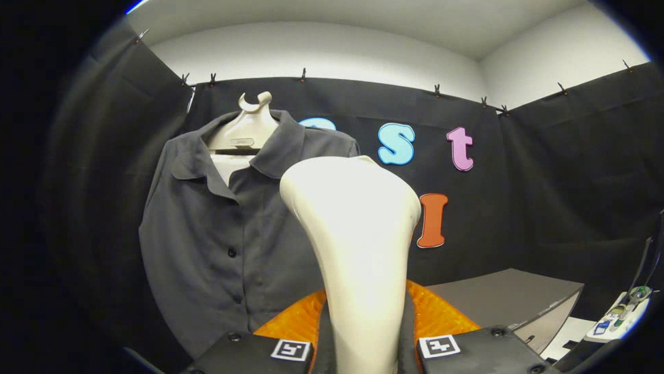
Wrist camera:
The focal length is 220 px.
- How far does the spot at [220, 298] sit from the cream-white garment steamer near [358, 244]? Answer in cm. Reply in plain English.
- The straight-line distance between the cream-white garment steamer near [358, 244] and the spot at [220, 298] is 34.8 cm.
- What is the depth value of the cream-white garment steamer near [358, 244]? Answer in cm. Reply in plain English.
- The cream-white garment steamer near [358, 244] lies at roughly 11.0 cm from the camera.
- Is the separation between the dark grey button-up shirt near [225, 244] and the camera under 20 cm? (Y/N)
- N
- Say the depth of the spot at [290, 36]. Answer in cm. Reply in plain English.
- From the lens, the spot at [290, 36] is about 185.6 cm away.
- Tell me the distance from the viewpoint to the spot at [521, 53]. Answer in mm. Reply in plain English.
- The spot at [521, 53] has a depth from the camera of 1193 mm.
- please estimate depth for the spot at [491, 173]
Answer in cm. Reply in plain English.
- The camera sees the spot at [491, 173] at a depth of 111.0 cm.
